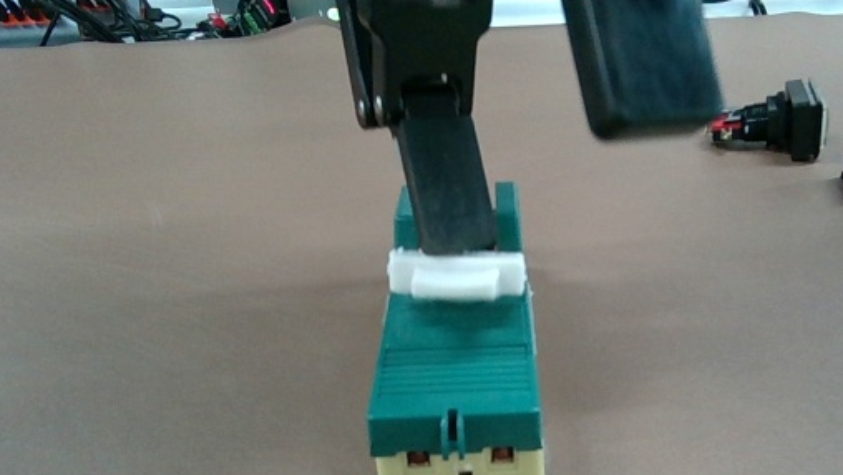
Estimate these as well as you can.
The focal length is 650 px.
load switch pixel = (458, 371)
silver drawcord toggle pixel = Not visible.
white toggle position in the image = (455, 274)
